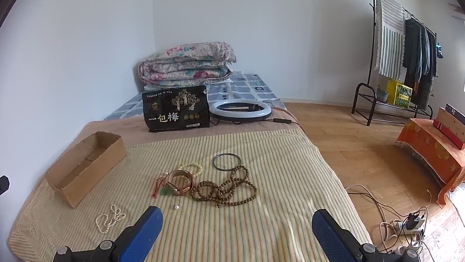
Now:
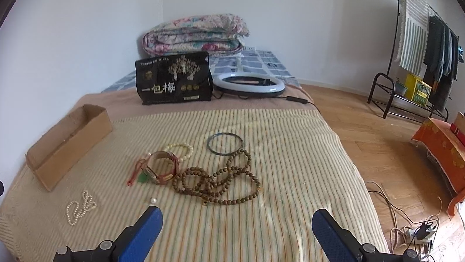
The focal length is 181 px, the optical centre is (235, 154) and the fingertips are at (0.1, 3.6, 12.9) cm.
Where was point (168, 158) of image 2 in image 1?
[184, 175]
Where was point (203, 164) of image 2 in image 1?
[212, 178]
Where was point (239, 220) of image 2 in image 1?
[244, 215]
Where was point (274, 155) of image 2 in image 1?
[265, 167]
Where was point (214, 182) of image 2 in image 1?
[222, 190]
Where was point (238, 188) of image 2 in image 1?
[241, 193]
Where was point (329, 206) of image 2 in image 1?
[312, 201]
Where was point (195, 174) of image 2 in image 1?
[207, 186]
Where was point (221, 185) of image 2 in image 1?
[228, 192]
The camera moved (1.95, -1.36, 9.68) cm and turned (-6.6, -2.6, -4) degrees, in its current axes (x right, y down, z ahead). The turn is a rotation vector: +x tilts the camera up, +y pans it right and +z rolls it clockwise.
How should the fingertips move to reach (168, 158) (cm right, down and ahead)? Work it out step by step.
In image 1: (184, 175)
Lens distortion: small
Without the rotation = (184, 175) rotated by (6.6, 2.6, 4) degrees = (192, 151)
Disparity in x = 192 - 168 = 24 px
Pixels from centre = 192 - 235 = -43 px
Depth = (focal length × move right - pixels from centre × move ahead) / disparity = (181 × 1.95 - (-43) × 9.68) / 24 = (352.95 - (-416.24)) / 24 = 769.19 / 24 = 32.0 cm
Right of the camera ≈ -12.5 cm
Down from the camera ≈ 0.7 cm
From the fingertips = (right, down, depth) - fingertips = (-12.5, 0.7, 32.0) - (0.1, 3.6, 12.9) = (-12.6, -2.9, 19.1) cm
Between the fingers? no
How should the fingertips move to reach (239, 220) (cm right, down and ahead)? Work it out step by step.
In image 1: (244, 215)
Lens distortion: small
Without the rotation = (244, 215) rotated by (6.6, 2.6, 4) degrees = (248, 193)
Disparity in y = 193 - 220 = -27 px
Pixels from centre = 193 - 154 = 39 px
Depth = (focal length × move down - pixels from centre × move ahead) / disparity = (181 × (-1.36) - 39 × 9.68) / (-27) = (-246.16 - 377.52) / (-27) = -623.68 / (-27) = 23.1 cm
Right of the camera ≈ 0.4 cm
Down from the camera ≈ 8.7 cm
From the fingertips = (right, down, depth) - fingertips = (0.4, 8.7, 23.1) - (0.1, 3.6, 12.9) = (0.3, 5.1, 10.2) cm
Between the fingers? no
